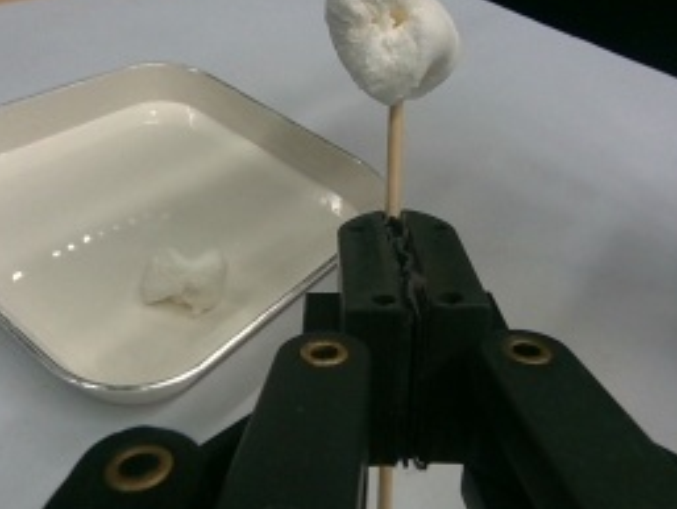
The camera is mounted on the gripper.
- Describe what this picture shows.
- A black gripper holds a thin wooden stick with a soft white lump on its end, beside a pale tray with another white piece in it.
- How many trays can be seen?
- There is one tray.
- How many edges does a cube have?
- 12 edges
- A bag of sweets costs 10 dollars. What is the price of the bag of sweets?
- 10 dollars
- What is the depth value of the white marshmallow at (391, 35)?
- Approximately 11.3 cm.
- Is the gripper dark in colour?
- Yes, it is.
